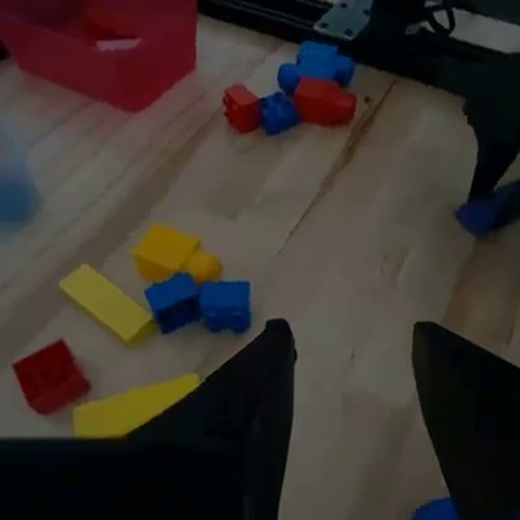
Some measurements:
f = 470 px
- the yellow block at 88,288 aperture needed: 25 millimeters.
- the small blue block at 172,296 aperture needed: 31 millimeters.
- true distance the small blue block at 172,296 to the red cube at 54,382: 85 millimeters.
